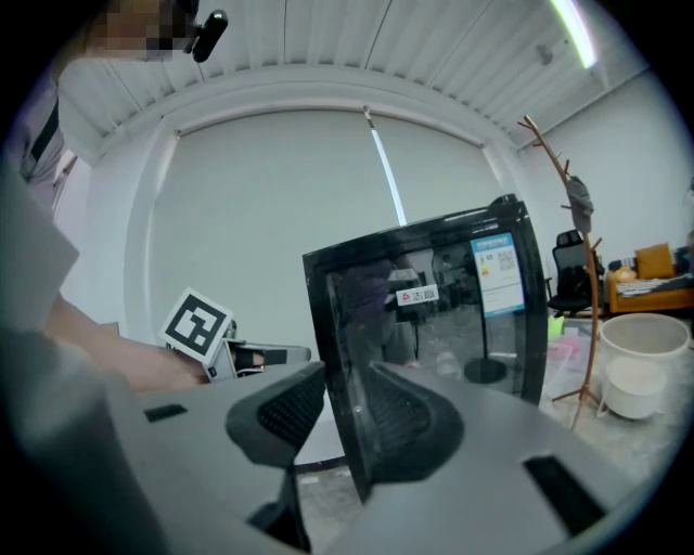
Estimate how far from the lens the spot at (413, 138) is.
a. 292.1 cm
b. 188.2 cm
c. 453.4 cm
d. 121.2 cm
d. 121.2 cm
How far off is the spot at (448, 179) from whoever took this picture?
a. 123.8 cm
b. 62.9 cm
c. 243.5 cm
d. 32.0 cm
a. 123.8 cm
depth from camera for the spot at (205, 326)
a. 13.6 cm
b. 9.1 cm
a. 13.6 cm
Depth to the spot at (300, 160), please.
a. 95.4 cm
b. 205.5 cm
a. 95.4 cm
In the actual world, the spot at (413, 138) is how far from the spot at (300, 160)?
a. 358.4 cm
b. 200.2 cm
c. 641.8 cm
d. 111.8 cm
d. 111.8 cm
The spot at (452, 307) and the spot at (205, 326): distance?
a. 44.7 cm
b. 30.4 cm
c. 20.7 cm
b. 30.4 cm
